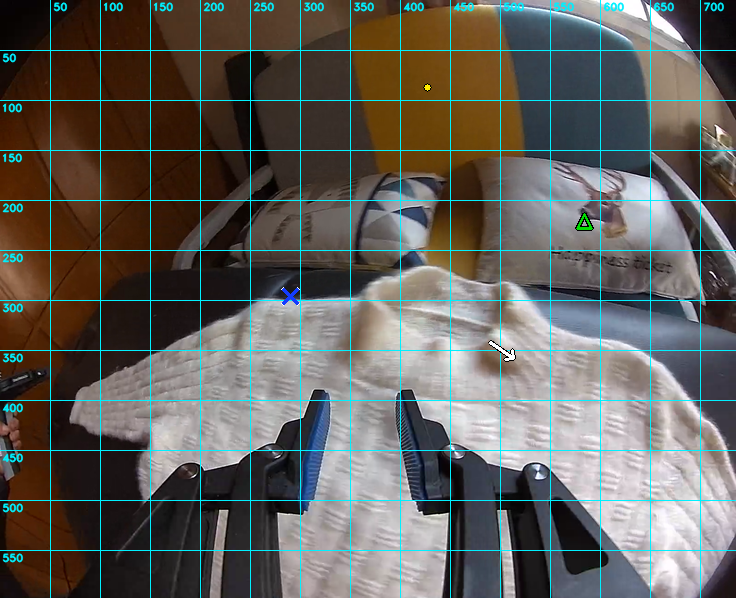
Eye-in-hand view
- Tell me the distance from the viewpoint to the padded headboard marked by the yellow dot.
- About 47.6 centimetres
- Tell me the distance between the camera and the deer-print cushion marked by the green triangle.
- About 35.6 centimetres
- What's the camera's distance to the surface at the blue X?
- About 32.1 centimetres
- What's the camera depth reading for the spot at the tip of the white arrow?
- About 16.8 centimetres
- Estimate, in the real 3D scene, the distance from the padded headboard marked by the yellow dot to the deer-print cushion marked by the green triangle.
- About 45.3 centimetres
